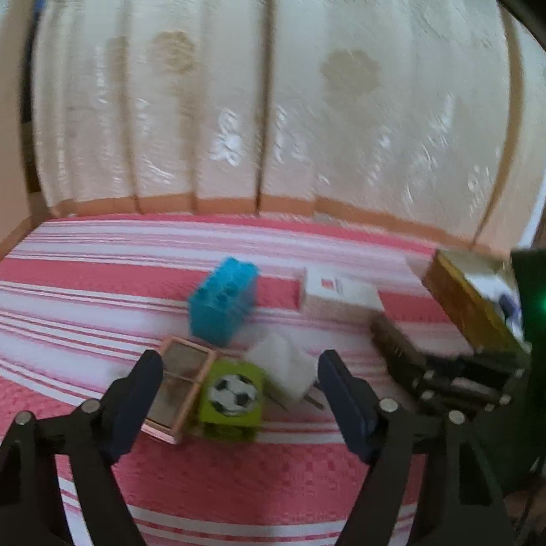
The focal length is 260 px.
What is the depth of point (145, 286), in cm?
24.4
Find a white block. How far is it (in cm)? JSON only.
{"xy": [290, 368], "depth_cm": 15.7}
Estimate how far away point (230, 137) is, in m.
0.310
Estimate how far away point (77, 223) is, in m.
0.358
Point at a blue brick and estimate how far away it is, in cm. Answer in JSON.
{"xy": [220, 304], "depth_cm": 17.7}
